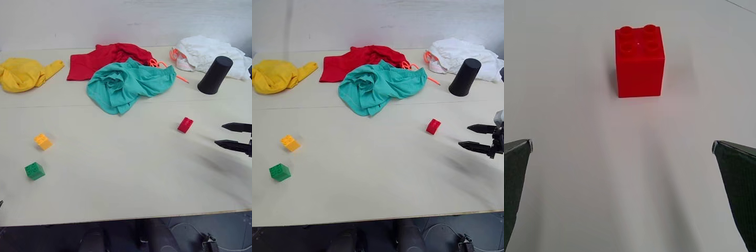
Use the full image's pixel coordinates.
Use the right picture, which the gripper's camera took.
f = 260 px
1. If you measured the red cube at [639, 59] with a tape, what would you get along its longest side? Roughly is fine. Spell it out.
Five centimetres.
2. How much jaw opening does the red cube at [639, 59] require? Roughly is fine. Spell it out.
Three centimetres.
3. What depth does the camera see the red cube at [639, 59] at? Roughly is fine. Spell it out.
Sixteen centimetres.
